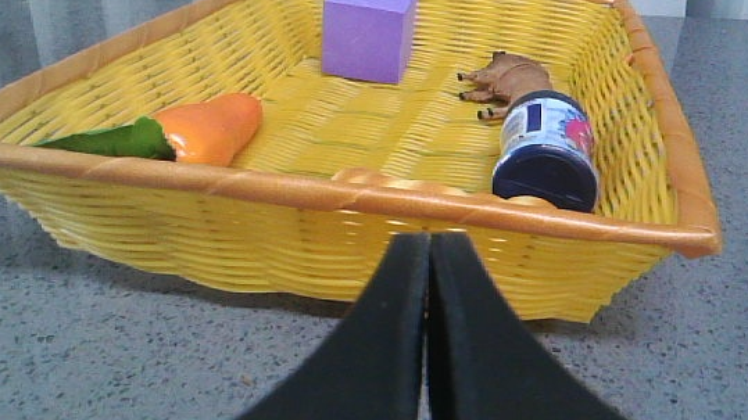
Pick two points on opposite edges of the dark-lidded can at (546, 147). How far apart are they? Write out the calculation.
Actual size ≈ 4.4 cm
Endpoints: (502, 139), (592, 156)
Size in pixels = √((592 - 502)² + (156 - 139)²) = 92 px
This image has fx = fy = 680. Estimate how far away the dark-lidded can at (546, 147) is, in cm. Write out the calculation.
Distance = focal length × actual size / size in pixels = 680 × 4.4 / 92 = 32.5 cm
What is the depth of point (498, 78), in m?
0.470
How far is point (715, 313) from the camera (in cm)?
28.9
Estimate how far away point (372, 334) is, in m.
0.080
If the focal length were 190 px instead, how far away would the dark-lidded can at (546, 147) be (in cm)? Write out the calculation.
Distance = focal length × actual size / size in pixels = 190 × 4.4 / 92 = 9.1 cm
